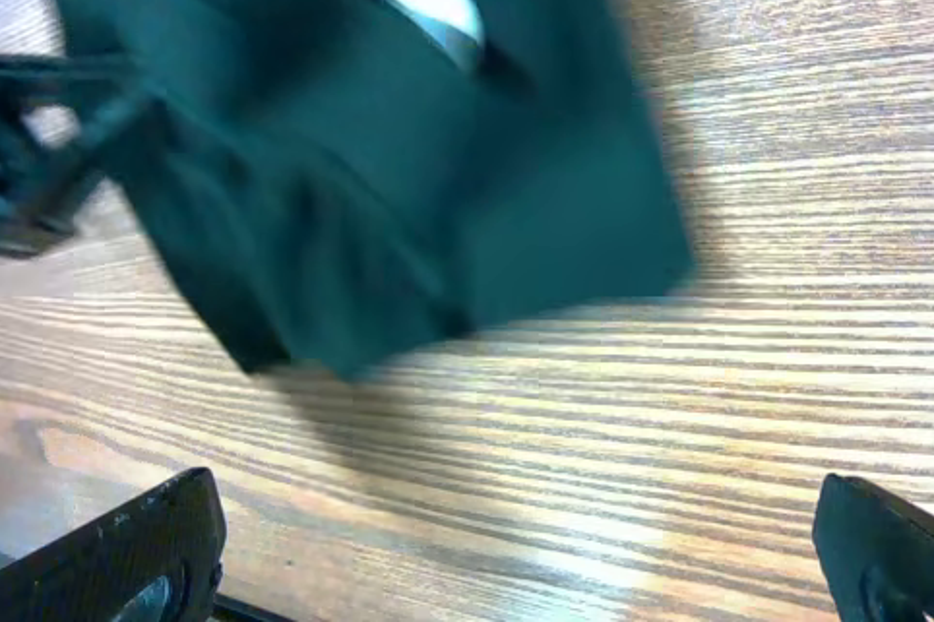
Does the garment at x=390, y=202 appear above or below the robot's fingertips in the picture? above
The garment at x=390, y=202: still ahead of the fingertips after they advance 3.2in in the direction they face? yes
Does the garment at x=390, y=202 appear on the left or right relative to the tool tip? left
